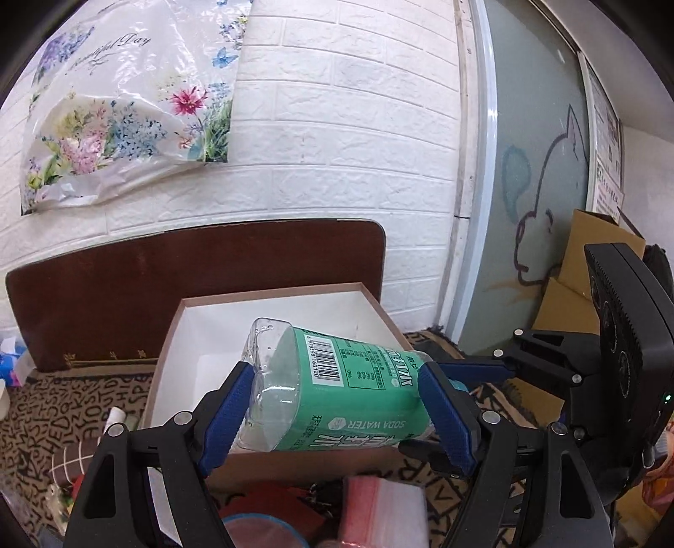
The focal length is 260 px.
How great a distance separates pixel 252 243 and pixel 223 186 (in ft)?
0.342

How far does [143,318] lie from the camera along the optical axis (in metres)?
0.352

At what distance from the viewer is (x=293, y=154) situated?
14.20 inches

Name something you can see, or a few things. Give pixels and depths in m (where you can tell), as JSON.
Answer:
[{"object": "clear soda water bottle", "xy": [337, 396]}, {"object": "open brown box", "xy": [169, 337], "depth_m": 0.281}]

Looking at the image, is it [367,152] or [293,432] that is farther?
[367,152]

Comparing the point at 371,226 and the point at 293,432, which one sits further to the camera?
the point at 371,226

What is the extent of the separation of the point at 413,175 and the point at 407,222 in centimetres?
9.5

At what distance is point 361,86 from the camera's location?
13.32 inches

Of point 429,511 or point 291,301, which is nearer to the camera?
point 429,511

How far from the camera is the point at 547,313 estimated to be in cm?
74.7

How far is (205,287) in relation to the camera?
0.366 metres

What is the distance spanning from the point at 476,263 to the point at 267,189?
483 mm

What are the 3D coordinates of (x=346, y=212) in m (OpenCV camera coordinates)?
(0.012, -0.149, 0.436)

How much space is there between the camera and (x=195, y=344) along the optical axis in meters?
0.379

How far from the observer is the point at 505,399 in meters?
0.343

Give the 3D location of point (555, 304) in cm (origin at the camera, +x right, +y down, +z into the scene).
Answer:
(78.7, 2.0, 71.5)

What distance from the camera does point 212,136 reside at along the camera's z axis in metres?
0.273

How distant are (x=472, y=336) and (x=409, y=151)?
0.557 m
